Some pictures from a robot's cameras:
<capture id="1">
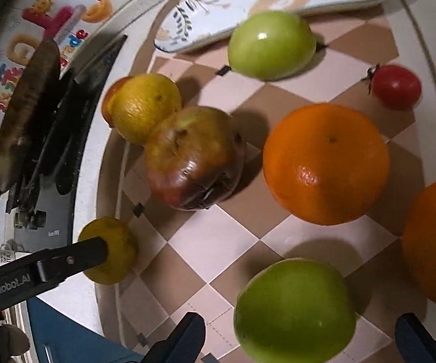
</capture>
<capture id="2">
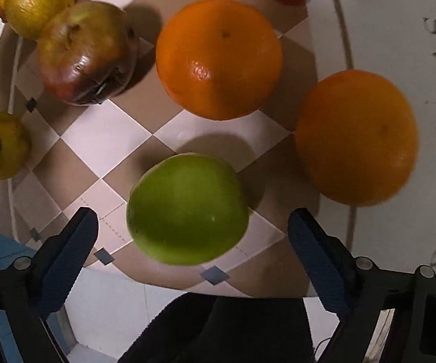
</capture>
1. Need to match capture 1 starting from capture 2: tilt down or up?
up
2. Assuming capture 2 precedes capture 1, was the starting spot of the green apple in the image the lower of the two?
no
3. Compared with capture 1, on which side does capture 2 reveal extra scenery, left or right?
right
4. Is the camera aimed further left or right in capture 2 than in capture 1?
right
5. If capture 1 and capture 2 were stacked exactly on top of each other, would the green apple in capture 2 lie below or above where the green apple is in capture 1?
above
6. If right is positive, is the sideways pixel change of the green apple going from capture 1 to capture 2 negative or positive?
negative
